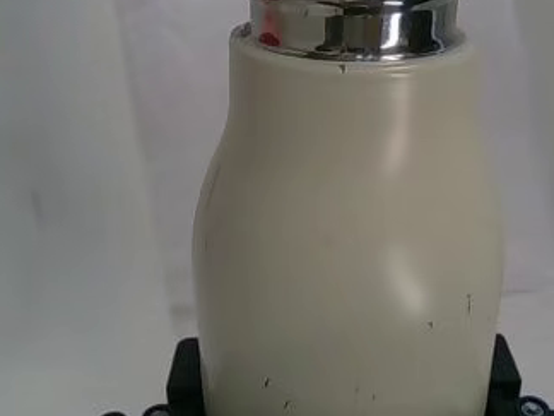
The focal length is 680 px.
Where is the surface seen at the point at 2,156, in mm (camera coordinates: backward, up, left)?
(-322, 25, 129)

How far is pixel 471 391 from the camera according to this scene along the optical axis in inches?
5.66

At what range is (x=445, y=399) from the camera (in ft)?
0.46

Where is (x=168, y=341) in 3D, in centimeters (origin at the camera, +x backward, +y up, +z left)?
(-49.3, -9.3, 7.6)

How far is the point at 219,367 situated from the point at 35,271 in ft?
0.71

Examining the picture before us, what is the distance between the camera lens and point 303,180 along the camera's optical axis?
12.1 centimetres

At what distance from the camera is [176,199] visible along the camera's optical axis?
0.57m

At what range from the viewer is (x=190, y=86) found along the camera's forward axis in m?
0.56

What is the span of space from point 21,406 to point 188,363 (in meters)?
0.18

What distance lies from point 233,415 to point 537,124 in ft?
1.47

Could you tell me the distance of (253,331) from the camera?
13.4 centimetres

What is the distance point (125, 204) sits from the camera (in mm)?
458

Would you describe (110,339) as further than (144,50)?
No

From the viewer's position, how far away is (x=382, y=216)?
121mm

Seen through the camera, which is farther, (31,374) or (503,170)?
(503,170)

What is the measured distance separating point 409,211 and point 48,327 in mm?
262

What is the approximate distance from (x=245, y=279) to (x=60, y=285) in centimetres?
25.0

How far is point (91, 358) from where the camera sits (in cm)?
37.7

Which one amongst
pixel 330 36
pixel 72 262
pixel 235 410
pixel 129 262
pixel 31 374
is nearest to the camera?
pixel 330 36

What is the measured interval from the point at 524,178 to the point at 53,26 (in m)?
0.36

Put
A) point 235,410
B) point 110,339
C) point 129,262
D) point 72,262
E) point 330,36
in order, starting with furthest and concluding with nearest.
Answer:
point 129,262 → point 110,339 → point 72,262 → point 235,410 → point 330,36

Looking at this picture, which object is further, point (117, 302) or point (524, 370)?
point (524, 370)

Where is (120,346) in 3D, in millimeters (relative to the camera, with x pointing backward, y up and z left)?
(-416, -81, 92)
